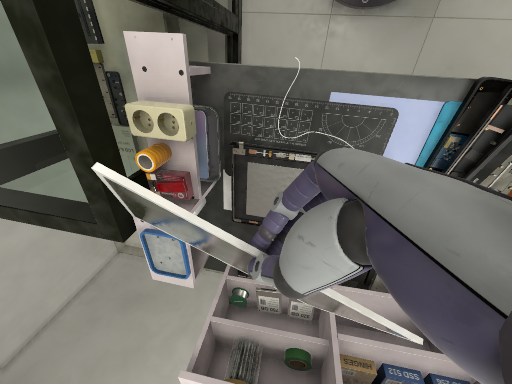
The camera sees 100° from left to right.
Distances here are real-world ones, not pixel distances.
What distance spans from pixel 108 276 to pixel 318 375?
1.869 m

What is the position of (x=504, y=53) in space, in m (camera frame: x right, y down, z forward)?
(1.018, -0.567, 0.873)

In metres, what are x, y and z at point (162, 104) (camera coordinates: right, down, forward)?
(-0.157, -0.147, 0.358)

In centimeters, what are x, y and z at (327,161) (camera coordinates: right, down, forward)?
(3.8, -1.6, 11.2)

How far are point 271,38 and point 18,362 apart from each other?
2273 millimetres

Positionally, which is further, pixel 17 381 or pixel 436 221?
pixel 17 381

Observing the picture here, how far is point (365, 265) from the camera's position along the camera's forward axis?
0.082m

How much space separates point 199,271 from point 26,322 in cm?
160.2

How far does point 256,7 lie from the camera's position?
0.954m

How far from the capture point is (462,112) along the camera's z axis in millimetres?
372

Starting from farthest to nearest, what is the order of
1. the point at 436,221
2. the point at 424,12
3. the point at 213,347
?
the point at 424,12 > the point at 213,347 > the point at 436,221

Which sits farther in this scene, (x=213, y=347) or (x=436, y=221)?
(x=213, y=347)

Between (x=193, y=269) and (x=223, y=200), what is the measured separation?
193 mm

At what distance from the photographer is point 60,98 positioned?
289 mm

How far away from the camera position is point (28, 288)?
1295mm

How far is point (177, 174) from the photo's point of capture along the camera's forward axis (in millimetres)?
429

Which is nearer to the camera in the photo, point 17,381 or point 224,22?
point 224,22

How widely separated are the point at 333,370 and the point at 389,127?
480 mm

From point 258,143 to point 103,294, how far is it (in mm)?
1859

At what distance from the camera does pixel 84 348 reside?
132.5cm

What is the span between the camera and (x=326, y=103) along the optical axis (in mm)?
419

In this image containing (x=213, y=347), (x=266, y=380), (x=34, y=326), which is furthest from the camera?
(x=34, y=326)

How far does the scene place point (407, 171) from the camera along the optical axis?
0.237 ft
